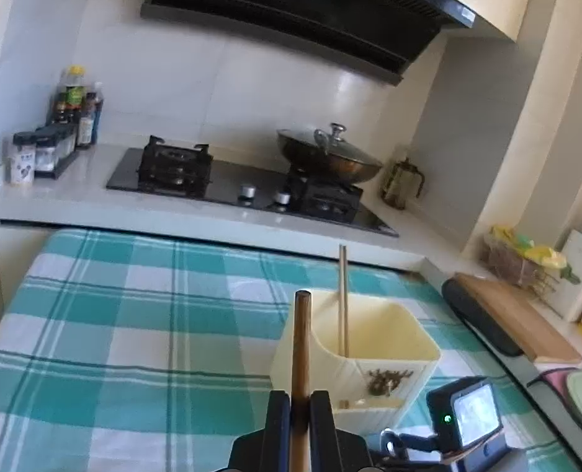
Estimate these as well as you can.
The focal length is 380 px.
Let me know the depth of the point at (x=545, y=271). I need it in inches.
That's 37.0 inches.
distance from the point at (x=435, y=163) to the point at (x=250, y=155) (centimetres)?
My estimate is 65.4 centimetres.
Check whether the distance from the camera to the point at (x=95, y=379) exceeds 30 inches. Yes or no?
no
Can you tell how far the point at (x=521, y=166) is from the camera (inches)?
I'd estimate 40.7 inches.
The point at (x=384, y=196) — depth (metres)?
Looks like 1.423 metres.
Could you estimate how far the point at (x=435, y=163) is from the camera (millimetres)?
The point at (x=435, y=163) sits about 1307 millimetres away.
